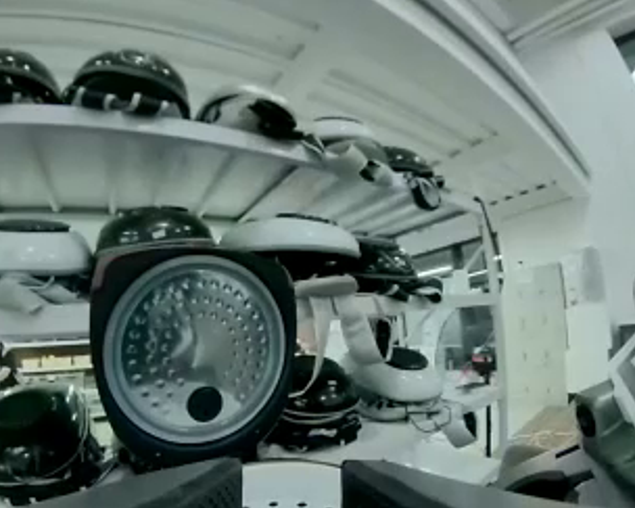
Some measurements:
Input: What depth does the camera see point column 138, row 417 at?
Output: Depth: 0.29 meters.
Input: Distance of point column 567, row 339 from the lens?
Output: I'd say 3.16 meters.
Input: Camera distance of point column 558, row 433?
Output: Around 2.16 meters.
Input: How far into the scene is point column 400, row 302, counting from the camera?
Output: Maybe 0.91 meters.
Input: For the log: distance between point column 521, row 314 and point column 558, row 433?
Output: ~1.75 meters
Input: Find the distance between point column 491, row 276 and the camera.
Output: It's 1.37 meters away.
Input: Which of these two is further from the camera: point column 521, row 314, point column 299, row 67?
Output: Point column 521, row 314 is the farther one.
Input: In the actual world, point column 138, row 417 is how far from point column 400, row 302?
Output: It comes to 0.76 meters.
